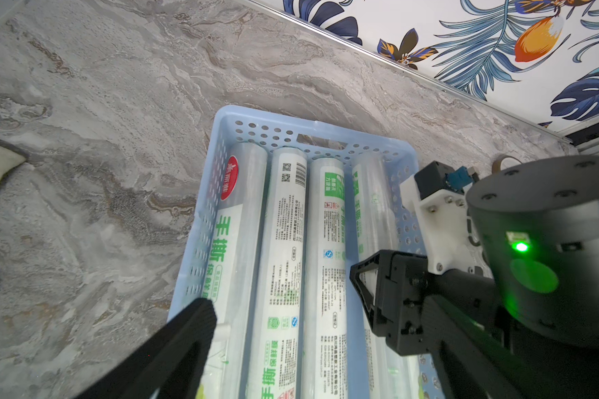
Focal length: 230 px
Gripper tips nearest to the barcode or the plastic wrap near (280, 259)?
=> the plastic wrap
